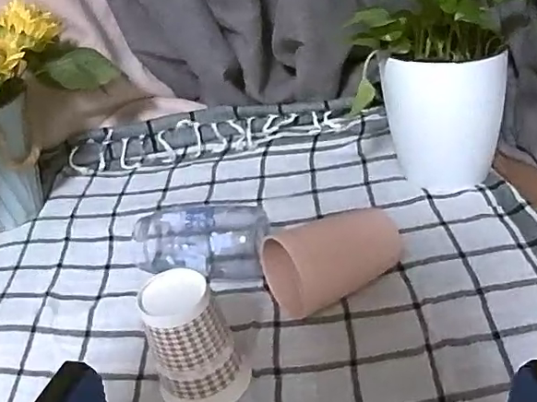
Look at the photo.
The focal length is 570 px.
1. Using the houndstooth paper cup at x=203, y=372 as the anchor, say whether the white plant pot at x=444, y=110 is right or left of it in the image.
right
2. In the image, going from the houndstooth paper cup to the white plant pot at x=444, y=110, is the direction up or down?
up
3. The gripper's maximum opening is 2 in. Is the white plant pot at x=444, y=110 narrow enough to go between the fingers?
no
